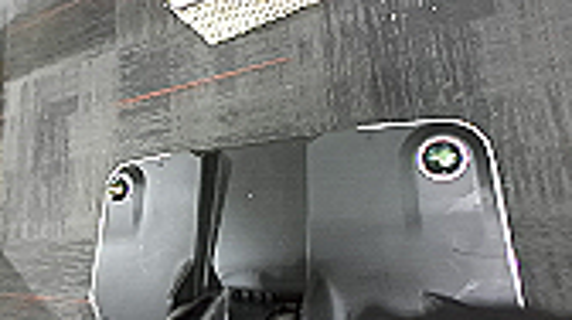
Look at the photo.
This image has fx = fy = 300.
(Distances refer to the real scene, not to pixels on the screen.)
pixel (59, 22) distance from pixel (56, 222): 76.5 centimetres.
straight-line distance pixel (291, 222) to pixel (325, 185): 8.5 centimetres.
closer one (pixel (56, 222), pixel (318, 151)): Pixel (318, 151).
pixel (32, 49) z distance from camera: 118.9 centimetres.
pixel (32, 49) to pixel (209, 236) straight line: 125.6 centimetres.
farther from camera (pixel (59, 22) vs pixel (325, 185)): Pixel (59, 22).
